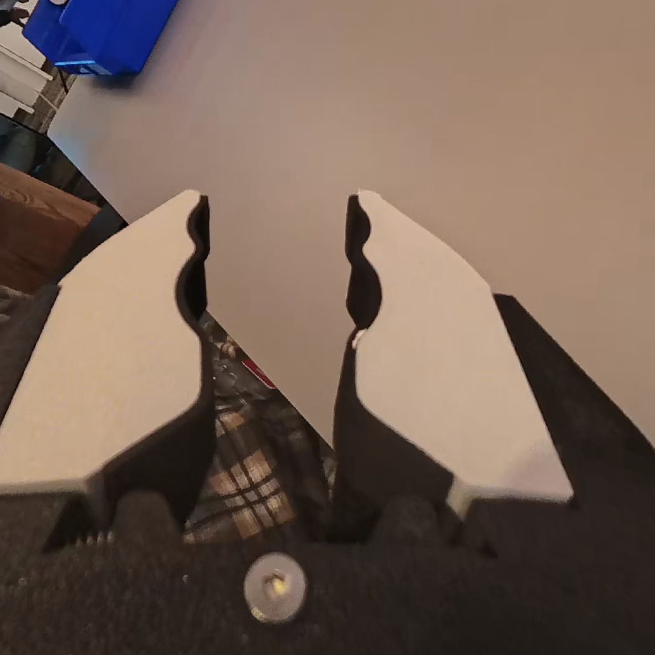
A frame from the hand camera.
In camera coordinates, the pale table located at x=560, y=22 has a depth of 21.8 centimeters.
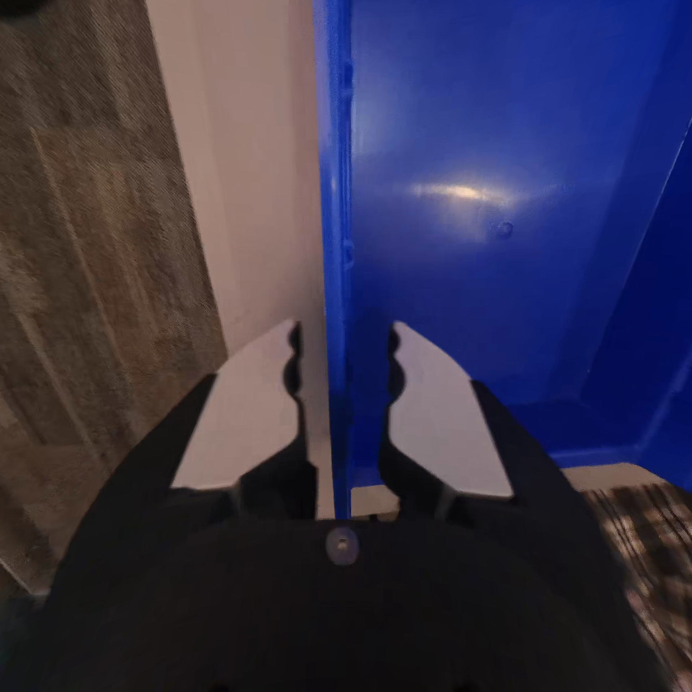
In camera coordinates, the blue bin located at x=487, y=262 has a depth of 17.8 centimeters.
